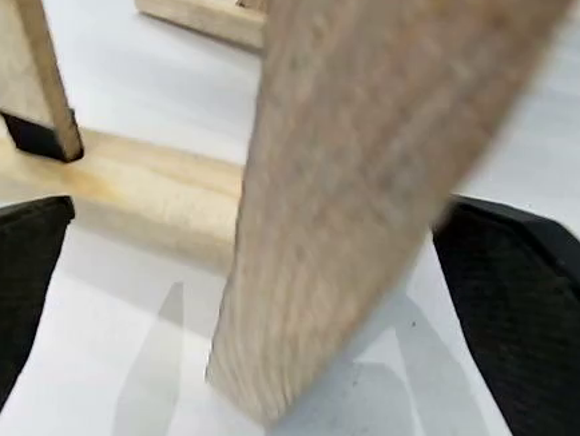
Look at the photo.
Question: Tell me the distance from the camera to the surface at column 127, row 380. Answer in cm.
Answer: 13.3

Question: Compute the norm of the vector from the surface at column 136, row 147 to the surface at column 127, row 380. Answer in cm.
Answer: 9.1

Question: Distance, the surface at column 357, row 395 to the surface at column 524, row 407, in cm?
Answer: 7.5

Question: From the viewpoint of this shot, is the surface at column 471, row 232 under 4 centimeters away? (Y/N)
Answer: N

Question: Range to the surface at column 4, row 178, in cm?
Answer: 16.1

